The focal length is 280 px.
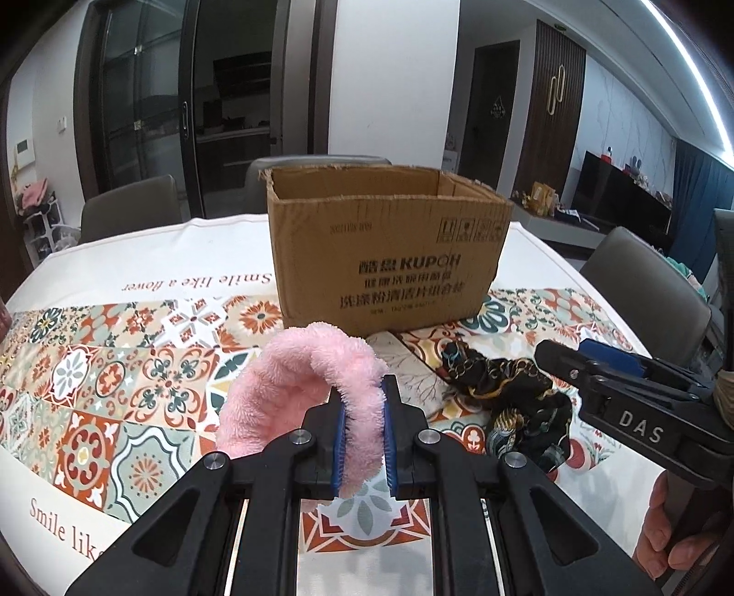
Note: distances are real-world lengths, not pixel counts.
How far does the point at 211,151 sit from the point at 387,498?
3570 mm

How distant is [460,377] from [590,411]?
0.138 metres

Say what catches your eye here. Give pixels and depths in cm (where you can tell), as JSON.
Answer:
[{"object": "pink fluffy band", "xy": [293, 390]}, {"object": "open cardboard box", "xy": [390, 256], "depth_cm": 23.5}, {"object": "tablecloth", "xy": [114, 256]}]

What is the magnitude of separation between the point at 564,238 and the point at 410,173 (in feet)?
8.488

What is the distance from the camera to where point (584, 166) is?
1.886 metres

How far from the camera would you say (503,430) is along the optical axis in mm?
186

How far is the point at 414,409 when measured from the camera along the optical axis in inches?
3.72

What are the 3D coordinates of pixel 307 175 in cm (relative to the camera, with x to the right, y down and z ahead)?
(-6.6, -15.9, 29.8)

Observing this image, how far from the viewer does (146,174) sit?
1.123 m

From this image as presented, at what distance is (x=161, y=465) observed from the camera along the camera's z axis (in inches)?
6.47

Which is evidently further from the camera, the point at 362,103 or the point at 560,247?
the point at 560,247

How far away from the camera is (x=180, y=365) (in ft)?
0.811

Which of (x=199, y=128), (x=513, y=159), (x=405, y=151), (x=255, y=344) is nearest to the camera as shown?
(x=255, y=344)

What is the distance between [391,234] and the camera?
22.2cm

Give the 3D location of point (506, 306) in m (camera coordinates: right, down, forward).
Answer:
(0.202, -0.008, 0.364)

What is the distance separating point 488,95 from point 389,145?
2305mm

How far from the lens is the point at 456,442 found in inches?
2.92

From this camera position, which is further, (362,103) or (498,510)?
(362,103)
